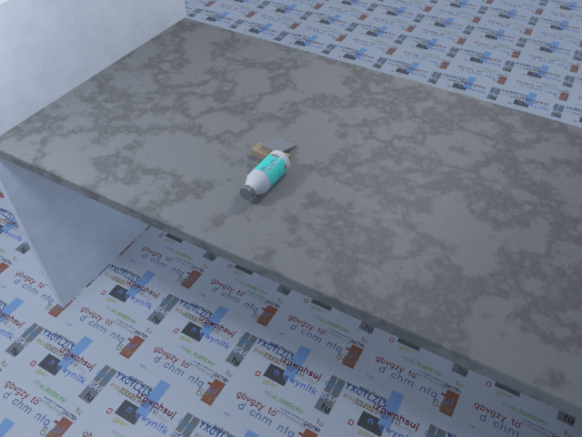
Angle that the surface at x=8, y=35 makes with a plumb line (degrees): 0 deg
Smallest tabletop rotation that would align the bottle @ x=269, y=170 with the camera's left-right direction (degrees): 58 deg
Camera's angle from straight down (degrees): 45 deg
